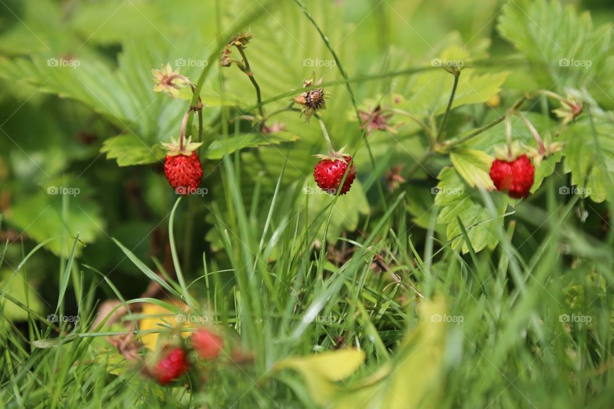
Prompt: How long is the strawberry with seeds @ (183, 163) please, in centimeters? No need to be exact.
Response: 2 centimeters

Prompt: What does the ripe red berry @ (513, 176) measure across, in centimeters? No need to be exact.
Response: 1 centimeter

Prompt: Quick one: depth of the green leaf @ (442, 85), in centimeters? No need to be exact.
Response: 30 centimeters

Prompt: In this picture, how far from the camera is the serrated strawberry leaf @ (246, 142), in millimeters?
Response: 272 millimeters

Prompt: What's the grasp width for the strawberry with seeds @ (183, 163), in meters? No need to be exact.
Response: 0.01 meters

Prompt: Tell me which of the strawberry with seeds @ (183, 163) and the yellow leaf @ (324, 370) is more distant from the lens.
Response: the strawberry with seeds

